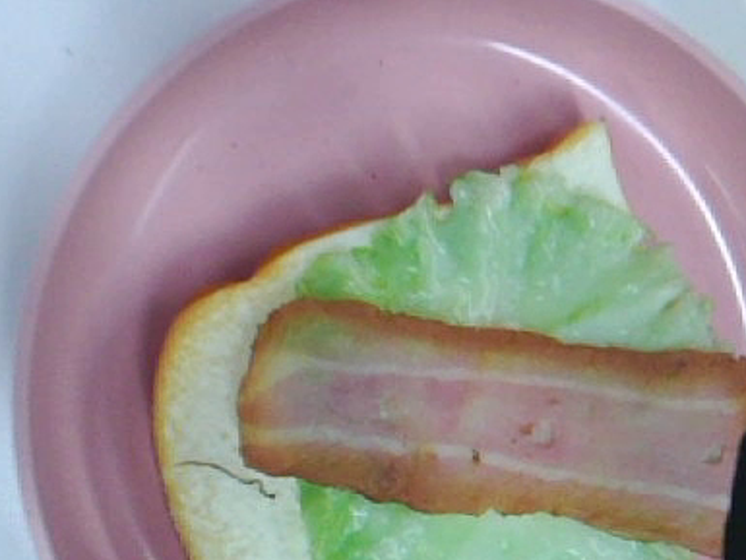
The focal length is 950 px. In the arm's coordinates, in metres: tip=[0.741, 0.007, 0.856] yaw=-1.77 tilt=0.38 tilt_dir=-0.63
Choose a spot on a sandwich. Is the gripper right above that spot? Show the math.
Sandwich: pixel (351, 526)
Where the gripper would land: (261, 378)
Error right in the image ~ 0.023 m
Error up in the image ~ -0.036 m
Image right, in the arm's axes = (cos(yaw), sin(yaw)) = (cos(-1.77), sin(-1.77)) = (-0.198, -0.980)
Image up, in the arm's axes = (-sin(yaw), cos(yaw)) = (0.980, -0.198)
Move = error right * image right + error up * image up = 0.023 * (-0.198, -0.980) + (-0.036) * (0.980, -0.198) = (-0.040, -0.015) m
New position = tip + move = (0.741, 0.007) + (-0.040, -0.015) = (0.701, -0.008) m
Length of the move = sqrt((-0.040)**2 + (-0.015)**2) = 0.043 m
Lined up (within 0.02 m)? 0.043 >= 0.02, so no
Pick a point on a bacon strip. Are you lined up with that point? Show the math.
Bacon strip: pixel (433, 417)
Where the gripper would land: (261, 378)
Error right in the image ~ 0.041 m
Error up in the image ~ -0.009 m
Image right, in the arm's axes = (cos(yaw), sin(yaw)) = (cos(-1.77), sin(-1.77)) = (-0.198, -0.980)
Image up, in the arm's axes = (-sin(yaw), cos(yaw)) = (0.980, -0.198)
Move = error right * image right + error up * image up = 0.041 * (-0.198, -0.980) + (-0.009) * (0.980, -0.198) = (-0.017, -0.038) m
New position = tip + move = (0.741, 0.007) + (-0.017, -0.038) = (0.724, -0.031) m
Length of the move = sqrt((-0.017)**2 + (-0.038)**2) = 0.042 m
Lined up (within 0.02 m)? 0.042 >= 0.02, so no
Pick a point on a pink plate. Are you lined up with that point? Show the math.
Pink plate: pixel (380, 80)
Where the gripper would land: (261, 378)
Error right in the image ~ 0.032 m
Error up in the image ~ 0.073 m
Image right, in the arm's axes = (cos(yaw), sin(yaw)) = (cos(-1.77), sin(-1.77)) = (-0.198, -0.980)
Image up, in the arm's axes = (-sin(yaw), cos(yaw)) = (0.980, -0.198)
Move = error right * image right + error up * image up = 0.032 * (-0.198, -0.980) + 0.073 * (0.980, -0.198) = (0.065, -0.046) m
New position = tip + move = (0.741, 0.007) + (0.065, -0.046) = (0.806, -0.039) m
Length of the move = sqrt(0.065**2 + (-0.046)**2) = 0.080 m
Lined up (within 0.02 m)? 0.080 >= 0.02, so no
